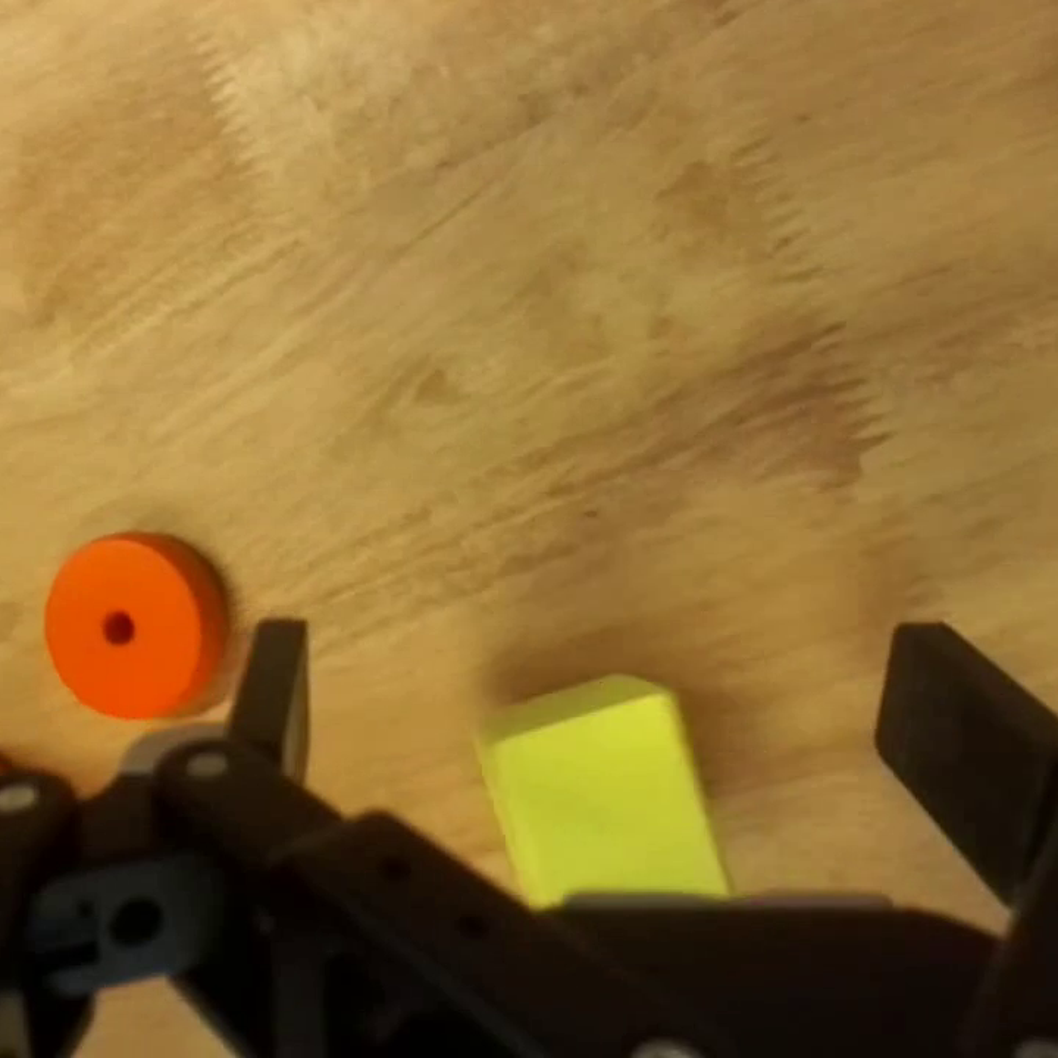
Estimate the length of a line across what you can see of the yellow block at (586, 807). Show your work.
Real span ≈ 3.0 cm
Endpoints: (503, 831), (698, 776)
Span in the image = √((698 - 503)² + (831 - 776)²) = 203 px
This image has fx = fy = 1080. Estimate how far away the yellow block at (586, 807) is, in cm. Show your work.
Distance = focal length × real span / span in the image = 1080 × 3.0 / 203 = 16.0 cm
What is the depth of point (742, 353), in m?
0.177
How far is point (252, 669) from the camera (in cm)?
13.8
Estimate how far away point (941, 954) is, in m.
0.090
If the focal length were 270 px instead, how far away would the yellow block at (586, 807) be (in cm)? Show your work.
Distance = focal length × real span / span in the image = 270 × 3.0 / 203 = 4.0 cm
